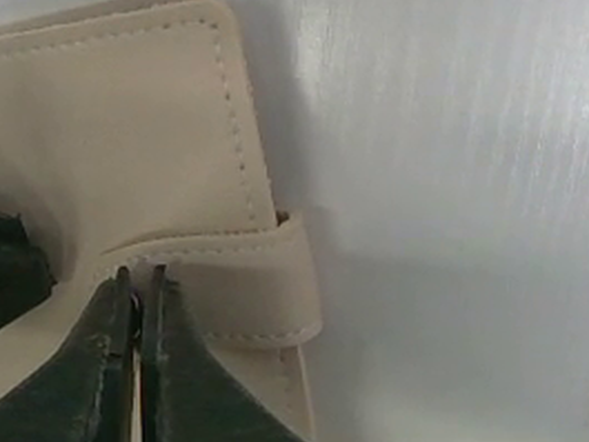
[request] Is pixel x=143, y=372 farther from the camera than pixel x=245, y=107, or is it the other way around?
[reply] pixel x=245, y=107
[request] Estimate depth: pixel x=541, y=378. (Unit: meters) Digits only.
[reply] 0.153
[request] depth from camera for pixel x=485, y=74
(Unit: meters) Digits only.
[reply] 0.137
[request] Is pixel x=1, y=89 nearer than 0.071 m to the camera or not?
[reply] No
